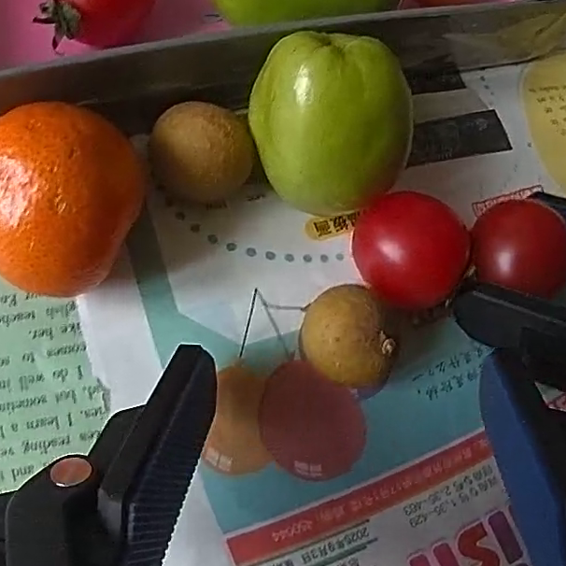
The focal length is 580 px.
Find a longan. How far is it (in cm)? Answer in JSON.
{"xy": [349, 334], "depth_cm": 12.4}
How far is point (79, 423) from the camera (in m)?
0.116
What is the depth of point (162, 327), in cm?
13.2
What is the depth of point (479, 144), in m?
0.188
